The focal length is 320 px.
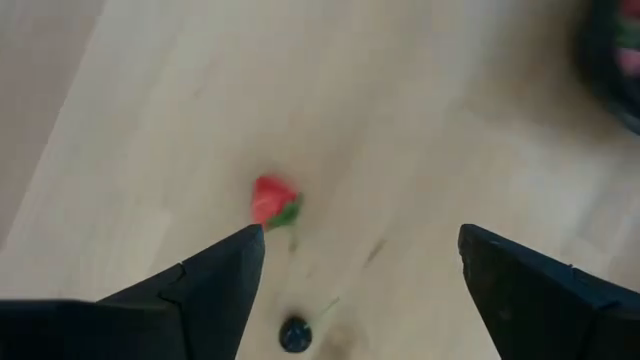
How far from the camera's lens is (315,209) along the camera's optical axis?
0.796 feet

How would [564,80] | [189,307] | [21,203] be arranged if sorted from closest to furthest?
[189,307] → [21,203] → [564,80]

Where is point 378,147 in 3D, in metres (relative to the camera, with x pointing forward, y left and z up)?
(0.242, -0.041, 0.026)

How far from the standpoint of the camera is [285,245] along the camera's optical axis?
9.59 inches

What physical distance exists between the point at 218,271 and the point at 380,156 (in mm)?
183

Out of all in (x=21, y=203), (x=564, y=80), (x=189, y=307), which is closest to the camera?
(x=189, y=307)

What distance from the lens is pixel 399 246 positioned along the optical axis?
10.05 inches

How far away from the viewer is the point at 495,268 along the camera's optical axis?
0.279ft

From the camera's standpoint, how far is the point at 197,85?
0.22 meters

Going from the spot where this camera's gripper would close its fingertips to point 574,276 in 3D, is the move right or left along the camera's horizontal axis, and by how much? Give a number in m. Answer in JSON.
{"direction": "right", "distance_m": 0.044}

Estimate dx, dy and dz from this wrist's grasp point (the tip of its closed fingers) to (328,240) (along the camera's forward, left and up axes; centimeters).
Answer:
(13.8, 0.6, -2.5)

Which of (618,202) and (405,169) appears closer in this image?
(405,169)

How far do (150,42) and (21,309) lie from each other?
0.22m

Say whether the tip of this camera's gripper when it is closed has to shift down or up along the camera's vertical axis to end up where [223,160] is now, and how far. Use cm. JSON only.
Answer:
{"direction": "up", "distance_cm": 3.5}

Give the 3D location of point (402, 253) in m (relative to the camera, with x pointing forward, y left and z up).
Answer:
(0.257, -0.063, -0.056)

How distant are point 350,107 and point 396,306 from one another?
0.16m

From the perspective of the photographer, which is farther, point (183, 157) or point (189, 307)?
point (183, 157)

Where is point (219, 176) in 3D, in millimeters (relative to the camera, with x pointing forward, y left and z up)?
(230, 74, 5)

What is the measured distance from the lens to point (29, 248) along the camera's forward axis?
220 mm

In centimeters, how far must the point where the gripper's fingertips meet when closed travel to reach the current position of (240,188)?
14.3

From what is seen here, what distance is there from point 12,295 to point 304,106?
24.3 centimetres

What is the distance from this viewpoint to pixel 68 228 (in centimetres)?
22.2

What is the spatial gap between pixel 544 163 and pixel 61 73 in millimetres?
359

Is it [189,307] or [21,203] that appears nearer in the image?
[189,307]

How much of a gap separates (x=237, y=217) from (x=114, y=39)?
0.14 m

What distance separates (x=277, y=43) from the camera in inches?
8.76

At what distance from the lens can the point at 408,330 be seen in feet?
0.88
